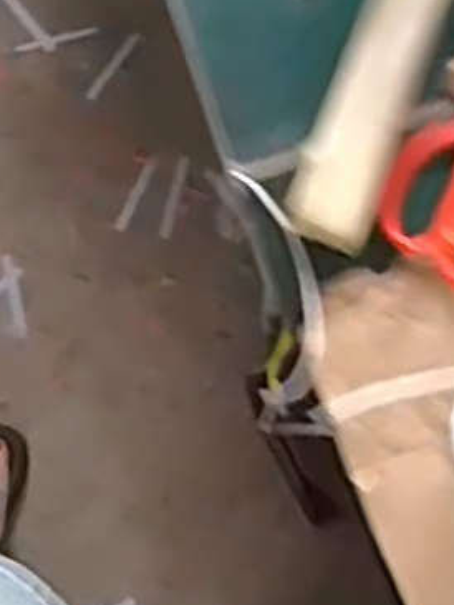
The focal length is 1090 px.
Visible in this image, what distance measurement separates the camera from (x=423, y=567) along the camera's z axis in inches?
22.97

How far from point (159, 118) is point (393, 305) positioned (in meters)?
0.822

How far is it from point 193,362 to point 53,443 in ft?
0.620

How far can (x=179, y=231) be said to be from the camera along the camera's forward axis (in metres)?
1.343

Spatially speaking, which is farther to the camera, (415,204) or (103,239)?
(103,239)

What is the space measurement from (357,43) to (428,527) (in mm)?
266

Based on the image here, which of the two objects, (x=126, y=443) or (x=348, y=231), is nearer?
(x=348, y=231)

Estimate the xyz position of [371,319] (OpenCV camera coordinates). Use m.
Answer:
(0.079, 0.009, 0.599)

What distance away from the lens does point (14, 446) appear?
1.304m

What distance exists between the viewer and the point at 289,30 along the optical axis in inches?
24.99

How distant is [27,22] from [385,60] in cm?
90.0

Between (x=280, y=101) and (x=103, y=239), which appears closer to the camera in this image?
(x=280, y=101)

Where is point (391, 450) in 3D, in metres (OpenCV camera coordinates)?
(0.088, 0.077, 0.591)

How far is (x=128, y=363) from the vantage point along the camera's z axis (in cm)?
131.8

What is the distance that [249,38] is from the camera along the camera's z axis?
637mm

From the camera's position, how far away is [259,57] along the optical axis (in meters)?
0.635

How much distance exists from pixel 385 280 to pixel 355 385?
0.208ft

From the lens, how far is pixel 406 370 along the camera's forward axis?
0.584 m

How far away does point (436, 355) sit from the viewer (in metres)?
0.588

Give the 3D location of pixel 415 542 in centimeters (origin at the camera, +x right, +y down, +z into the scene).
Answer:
(9.8, 12.4, 58.5)
